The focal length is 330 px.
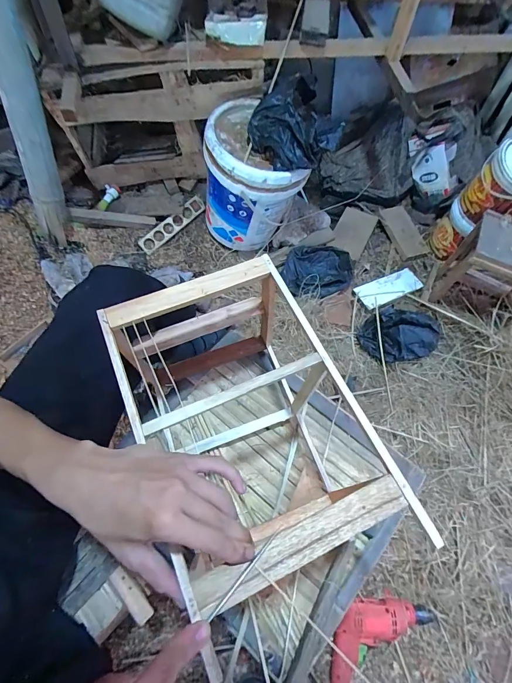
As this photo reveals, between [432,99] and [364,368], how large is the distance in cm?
123.7

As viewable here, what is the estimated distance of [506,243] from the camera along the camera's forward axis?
2.892 ft

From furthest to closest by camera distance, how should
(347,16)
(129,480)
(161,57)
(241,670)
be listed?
(347,16)
(161,57)
(241,670)
(129,480)

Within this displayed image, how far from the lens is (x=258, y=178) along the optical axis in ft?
2.81

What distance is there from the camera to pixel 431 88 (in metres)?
1.35

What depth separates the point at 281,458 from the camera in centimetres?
53.7

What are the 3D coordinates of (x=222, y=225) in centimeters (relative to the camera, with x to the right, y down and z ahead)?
(-10.8, -37.4, 107.6)

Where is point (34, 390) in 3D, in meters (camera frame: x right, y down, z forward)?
(-0.310, 0.069, 0.467)

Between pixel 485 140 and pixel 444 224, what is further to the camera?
pixel 485 140

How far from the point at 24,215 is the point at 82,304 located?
852 mm

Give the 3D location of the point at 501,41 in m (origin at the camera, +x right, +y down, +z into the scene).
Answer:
(0.759, -0.929, 1.035)

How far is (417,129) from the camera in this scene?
1234 millimetres

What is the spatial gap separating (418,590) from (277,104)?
1.18 m

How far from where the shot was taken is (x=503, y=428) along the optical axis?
3.023ft

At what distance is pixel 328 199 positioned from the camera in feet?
4.26

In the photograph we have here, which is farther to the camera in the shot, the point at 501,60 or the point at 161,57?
the point at 501,60

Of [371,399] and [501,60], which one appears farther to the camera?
[501,60]

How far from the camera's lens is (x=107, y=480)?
26.8cm

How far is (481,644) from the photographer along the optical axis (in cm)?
70.7

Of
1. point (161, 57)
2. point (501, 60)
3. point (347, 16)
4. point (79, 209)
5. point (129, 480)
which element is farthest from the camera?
point (347, 16)

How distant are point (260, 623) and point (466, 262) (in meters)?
0.93

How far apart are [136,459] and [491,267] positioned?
38.64 inches

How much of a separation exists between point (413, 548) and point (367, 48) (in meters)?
1.29
